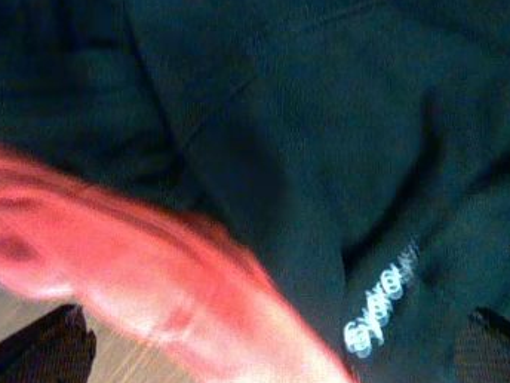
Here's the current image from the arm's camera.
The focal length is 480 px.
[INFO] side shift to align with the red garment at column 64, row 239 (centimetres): 8 to the left
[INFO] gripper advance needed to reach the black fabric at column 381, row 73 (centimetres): 11
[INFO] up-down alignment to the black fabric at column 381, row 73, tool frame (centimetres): 2 up
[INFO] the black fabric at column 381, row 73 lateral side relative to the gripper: right
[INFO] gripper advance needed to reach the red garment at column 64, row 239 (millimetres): 86
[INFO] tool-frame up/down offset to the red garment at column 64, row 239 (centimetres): 4 down
